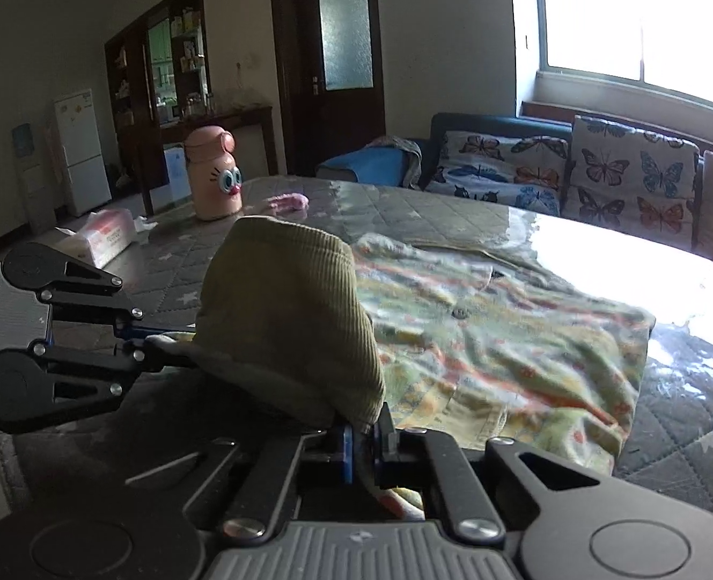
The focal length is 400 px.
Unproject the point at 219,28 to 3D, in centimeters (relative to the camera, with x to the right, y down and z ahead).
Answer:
(-110.1, -213.5, 258.0)

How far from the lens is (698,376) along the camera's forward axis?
23.4 cm

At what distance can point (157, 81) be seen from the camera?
3.878 metres

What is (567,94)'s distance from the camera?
1.994 m

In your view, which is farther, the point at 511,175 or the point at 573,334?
the point at 511,175

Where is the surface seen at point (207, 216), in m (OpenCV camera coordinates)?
(-0.249, -0.126, 0.628)

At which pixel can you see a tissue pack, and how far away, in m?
(103,231), 0.507 m

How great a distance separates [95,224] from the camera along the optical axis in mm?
509

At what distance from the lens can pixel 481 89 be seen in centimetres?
181.6

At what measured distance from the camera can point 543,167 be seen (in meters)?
1.579

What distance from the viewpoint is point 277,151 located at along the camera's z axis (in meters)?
2.839

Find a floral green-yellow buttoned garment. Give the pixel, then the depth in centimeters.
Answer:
[511, 352], 28.6 centimeters

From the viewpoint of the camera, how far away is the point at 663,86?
168.5 centimetres

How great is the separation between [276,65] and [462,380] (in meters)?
2.856

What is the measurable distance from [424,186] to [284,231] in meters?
1.767

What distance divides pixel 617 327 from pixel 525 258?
0.166 metres

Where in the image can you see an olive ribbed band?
[286,320]

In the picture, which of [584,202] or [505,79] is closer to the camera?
[584,202]

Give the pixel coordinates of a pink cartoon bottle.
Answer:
[213,175]

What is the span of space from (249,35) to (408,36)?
1.328m

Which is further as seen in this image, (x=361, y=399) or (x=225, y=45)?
(x=225, y=45)
